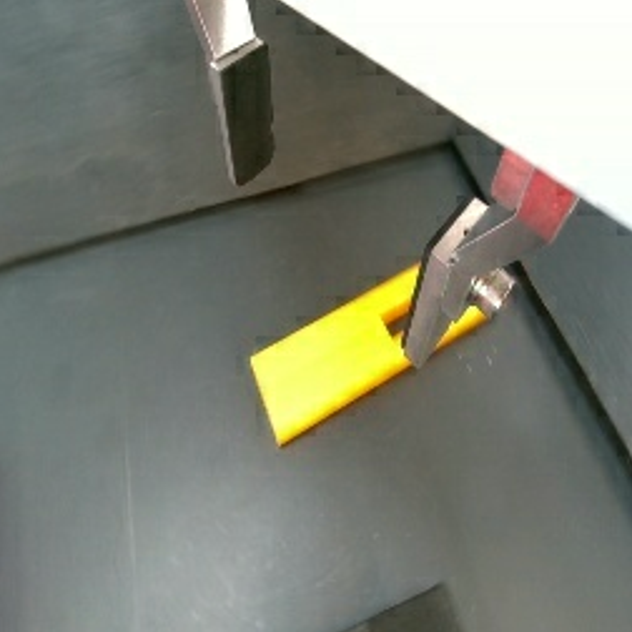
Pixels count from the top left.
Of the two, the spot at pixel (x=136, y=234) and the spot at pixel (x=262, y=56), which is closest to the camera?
the spot at pixel (x=262, y=56)

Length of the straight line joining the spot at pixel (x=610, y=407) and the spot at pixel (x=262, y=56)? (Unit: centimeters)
approx. 21.6 cm

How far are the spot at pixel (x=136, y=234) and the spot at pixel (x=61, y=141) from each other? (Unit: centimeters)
approx. 6.0 cm

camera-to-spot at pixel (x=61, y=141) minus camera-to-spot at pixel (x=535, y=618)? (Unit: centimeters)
approx. 6.1 cm

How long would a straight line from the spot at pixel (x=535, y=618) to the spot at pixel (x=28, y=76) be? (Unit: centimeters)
approx. 35.0 cm

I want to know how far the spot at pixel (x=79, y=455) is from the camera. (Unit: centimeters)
approx. 20.6 cm

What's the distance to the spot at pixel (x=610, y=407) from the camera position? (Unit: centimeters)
approx. 20.8 cm

